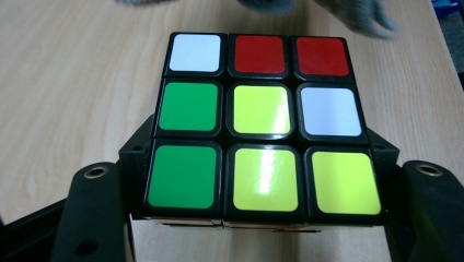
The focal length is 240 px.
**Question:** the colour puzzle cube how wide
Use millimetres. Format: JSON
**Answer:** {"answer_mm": 68}

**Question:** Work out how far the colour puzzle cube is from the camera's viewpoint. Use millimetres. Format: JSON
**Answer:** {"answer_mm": 71}

